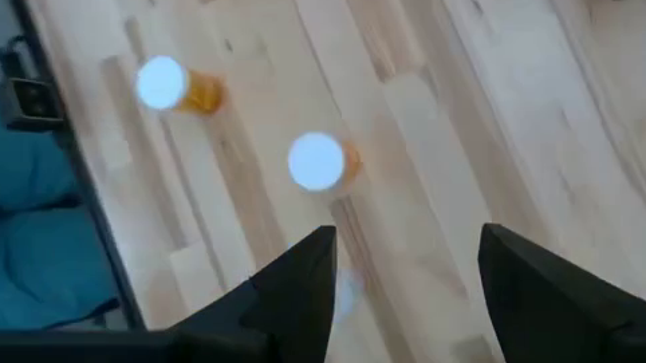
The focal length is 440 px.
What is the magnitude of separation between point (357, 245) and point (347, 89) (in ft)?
0.471

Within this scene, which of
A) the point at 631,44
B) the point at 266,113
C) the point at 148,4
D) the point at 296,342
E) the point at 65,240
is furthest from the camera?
the point at 65,240

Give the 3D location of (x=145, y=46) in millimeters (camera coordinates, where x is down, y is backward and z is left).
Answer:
(-140, -465, 181)

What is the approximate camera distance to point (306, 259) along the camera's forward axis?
8.4cm

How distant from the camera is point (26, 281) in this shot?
844mm

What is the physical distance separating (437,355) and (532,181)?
173 mm

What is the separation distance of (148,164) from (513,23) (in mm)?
377

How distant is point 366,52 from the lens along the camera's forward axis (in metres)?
0.390

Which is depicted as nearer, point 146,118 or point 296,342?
point 296,342

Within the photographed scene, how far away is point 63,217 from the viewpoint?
0.852 metres

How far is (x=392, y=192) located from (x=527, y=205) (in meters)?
0.116

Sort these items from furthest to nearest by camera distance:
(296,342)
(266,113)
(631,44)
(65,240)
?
(65,240) → (266,113) → (631,44) → (296,342)

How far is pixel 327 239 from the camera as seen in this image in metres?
0.097

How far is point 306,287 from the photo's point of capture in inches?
2.95

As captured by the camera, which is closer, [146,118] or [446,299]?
[446,299]

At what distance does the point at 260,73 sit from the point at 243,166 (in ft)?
0.302

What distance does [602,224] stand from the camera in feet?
1.090

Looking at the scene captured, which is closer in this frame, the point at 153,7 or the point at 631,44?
the point at 631,44

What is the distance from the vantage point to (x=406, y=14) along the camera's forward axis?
377mm

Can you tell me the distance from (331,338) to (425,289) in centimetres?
10.0

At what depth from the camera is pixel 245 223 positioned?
0.434 m

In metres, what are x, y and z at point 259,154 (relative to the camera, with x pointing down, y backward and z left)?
(-0.026, -0.428, 0.060)

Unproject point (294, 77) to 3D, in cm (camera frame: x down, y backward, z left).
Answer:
(-9.8, -41.3, 2.6)
